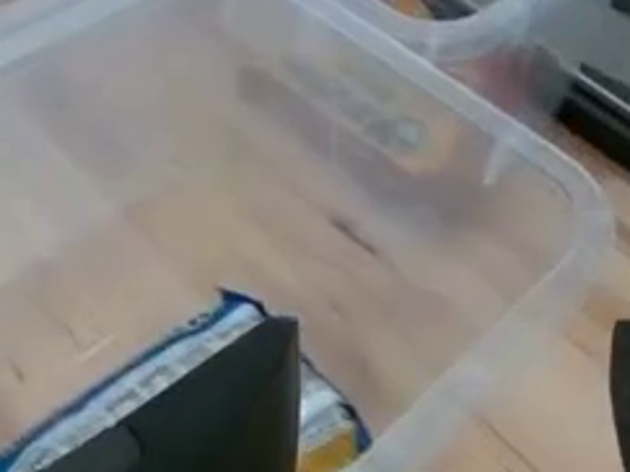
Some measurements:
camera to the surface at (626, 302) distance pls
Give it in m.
0.404 meters
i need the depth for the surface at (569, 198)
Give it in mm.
254 millimeters
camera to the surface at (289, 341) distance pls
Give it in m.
0.098 meters
